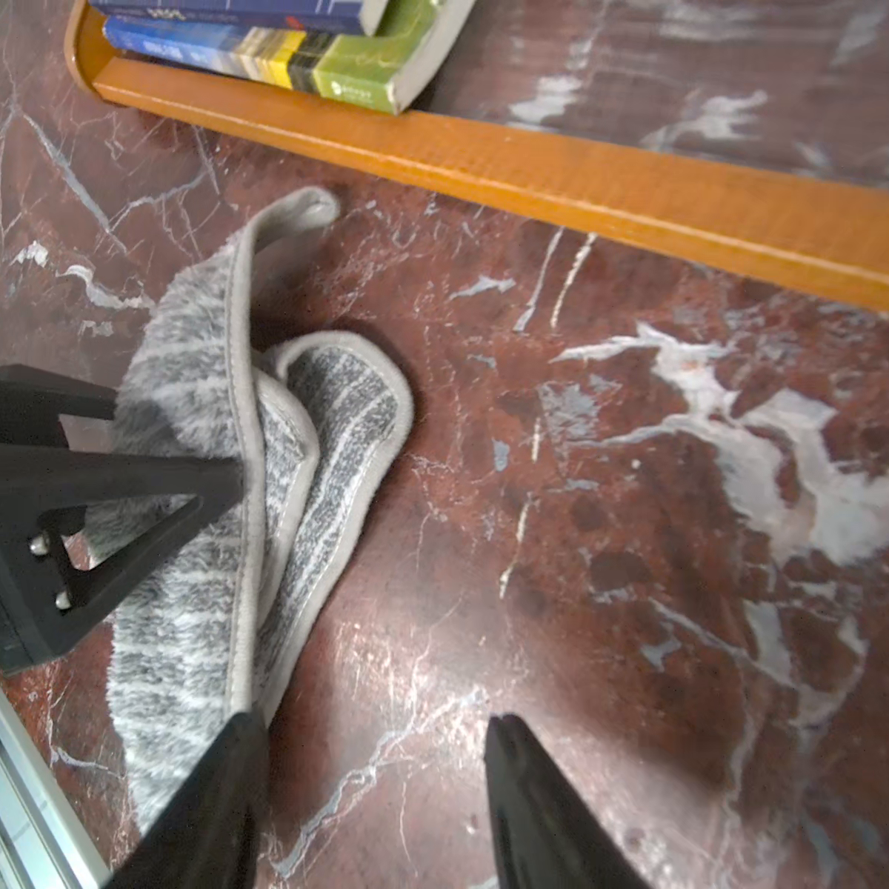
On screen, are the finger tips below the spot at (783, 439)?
yes
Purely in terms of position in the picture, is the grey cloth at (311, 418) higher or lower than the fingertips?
higher
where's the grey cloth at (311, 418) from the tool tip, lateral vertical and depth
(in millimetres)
left: 24, up: 13 and forward: 110
